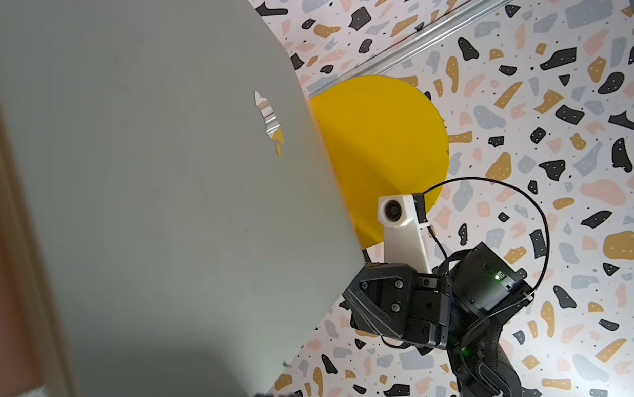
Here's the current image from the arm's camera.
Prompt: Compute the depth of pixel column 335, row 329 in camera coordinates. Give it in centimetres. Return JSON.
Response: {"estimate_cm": 80.2}

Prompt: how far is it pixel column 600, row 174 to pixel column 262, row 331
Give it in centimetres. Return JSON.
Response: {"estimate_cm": 78.2}

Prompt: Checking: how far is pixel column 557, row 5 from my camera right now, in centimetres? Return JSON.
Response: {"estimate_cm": 69.8}

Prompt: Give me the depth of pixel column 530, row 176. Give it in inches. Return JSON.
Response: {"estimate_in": 28.2}

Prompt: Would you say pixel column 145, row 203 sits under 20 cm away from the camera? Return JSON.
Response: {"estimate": true}

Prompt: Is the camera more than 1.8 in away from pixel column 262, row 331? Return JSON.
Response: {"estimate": true}

